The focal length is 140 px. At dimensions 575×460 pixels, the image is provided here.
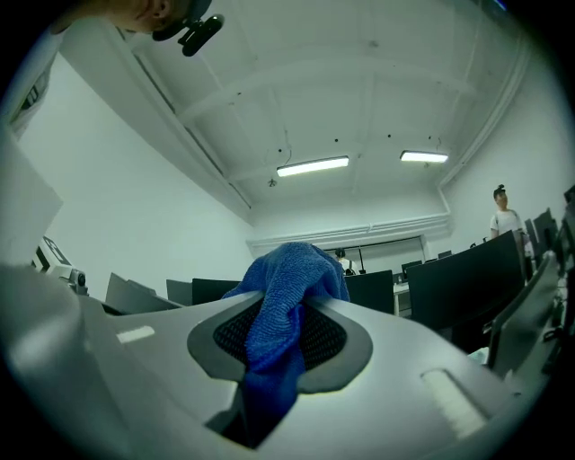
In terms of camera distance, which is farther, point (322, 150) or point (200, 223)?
point (322, 150)

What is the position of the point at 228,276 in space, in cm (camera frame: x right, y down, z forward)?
(-102.1, 88.5, 217.7)

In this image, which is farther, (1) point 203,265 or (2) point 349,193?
(2) point 349,193

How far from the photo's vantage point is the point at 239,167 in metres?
2.710

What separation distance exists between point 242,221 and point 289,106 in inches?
95.28

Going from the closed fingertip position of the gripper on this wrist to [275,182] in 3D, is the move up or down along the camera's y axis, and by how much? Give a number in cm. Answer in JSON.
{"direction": "up", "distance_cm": 86.9}

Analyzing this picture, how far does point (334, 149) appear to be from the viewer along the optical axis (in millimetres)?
2331

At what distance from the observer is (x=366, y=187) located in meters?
3.067

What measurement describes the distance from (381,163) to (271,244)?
3.061 metres

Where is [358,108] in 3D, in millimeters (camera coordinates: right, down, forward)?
(1122, -1839, 1584)

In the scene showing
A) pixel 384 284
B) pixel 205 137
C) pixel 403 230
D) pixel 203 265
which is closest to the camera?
pixel 384 284

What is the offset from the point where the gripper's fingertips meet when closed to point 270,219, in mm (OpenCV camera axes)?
(-419, -204, 3379)

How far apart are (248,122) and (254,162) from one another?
0.856 m

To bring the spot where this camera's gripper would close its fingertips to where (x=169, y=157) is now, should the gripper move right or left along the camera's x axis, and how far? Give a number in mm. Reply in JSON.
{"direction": "left", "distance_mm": 1731}

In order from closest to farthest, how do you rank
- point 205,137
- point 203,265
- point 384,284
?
1. point 384,284
2. point 203,265
3. point 205,137

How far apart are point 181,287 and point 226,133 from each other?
2518 mm

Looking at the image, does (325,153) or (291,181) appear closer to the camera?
(325,153)

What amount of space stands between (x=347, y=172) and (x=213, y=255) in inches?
121.68

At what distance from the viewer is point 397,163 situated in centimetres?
234.9

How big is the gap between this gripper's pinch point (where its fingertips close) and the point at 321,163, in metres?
2.178

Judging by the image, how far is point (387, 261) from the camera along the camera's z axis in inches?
105.87

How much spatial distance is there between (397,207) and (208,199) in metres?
3.970

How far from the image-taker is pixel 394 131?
1.781 metres

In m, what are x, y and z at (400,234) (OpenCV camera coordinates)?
(2.590, 0.218, 2.588)

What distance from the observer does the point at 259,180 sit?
3.077 metres

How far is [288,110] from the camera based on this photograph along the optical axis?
1723mm

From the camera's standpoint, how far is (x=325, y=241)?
2.913 meters
